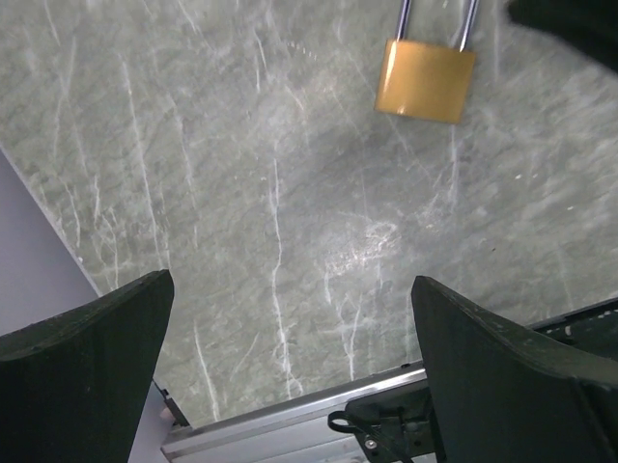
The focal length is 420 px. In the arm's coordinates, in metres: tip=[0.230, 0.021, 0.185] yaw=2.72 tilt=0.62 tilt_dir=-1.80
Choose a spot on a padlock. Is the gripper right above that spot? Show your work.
Padlock: at (422, 92)
Where the gripper would land: (332, 194)
Gap right in the image ≈ 0.059 m
Gap up in the image ≈ 0.072 m
Image right, in the arm's axes = (cos(yaw), sin(yaw)) = (cos(2.72), sin(2.72)) = (-0.912, 0.409)
Image up, in the arm's axes = (-sin(yaw), cos(yaw)) = (-0.409, -0.912)
Move = gap right · image right + gap up · image up = 0.059 · (-0.912, 0.409) + 0.072 · (-0.409, -0.912) = (-0.083, -0.042) m
New position = tip + move = (0.230, 0.021) + (-0.083, -0.042) = (0.147, -0.021) m
Distance to move = √((-0.083)² + (-0.042)²) = 0.093 m
Lined up (within 0.02 m)? 0.093 ≥ 0.02, so no
